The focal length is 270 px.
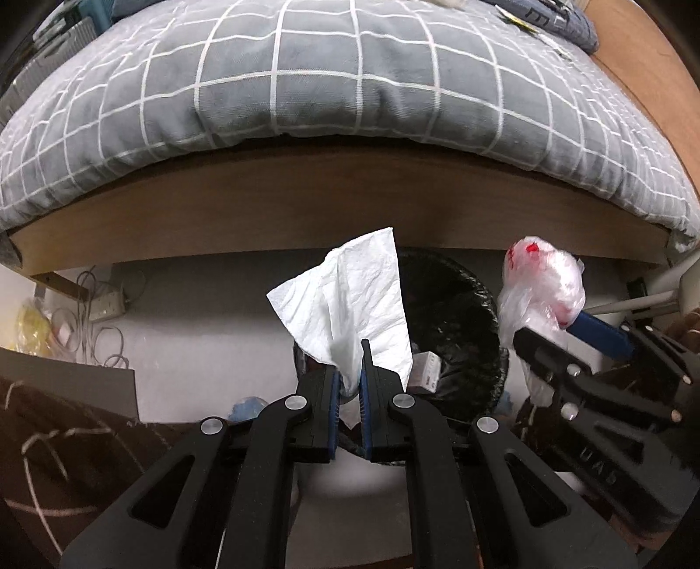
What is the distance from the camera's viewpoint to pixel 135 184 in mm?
177

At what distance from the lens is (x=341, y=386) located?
104mm

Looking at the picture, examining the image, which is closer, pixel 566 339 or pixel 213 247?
pixel 566 339

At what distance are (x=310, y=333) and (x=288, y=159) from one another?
5.83 inches

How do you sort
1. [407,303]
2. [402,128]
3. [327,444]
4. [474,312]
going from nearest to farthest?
[327,444] < [402,128] < [474,312] < [407,303]

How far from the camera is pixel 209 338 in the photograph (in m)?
0.54

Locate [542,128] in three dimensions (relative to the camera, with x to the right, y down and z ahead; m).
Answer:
(0.142, -0.116, 0.131)

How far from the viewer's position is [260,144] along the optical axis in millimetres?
177

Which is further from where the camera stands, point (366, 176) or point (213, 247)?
point (213, 247)

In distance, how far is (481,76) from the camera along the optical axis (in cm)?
11.8

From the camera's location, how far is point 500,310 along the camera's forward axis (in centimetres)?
15.5

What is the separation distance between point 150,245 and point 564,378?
16.96 inches

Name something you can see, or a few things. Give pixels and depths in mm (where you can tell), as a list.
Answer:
- white tissue (355, 302): 114 mm
- power strip (107, 304)

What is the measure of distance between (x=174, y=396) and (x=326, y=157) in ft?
2.00

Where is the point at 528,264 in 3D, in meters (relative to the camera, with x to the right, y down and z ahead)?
(0.108, -0.014, 0.133)

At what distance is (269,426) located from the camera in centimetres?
6.7

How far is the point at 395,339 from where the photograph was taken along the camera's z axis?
134mm

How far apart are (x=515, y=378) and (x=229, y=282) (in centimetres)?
73.7
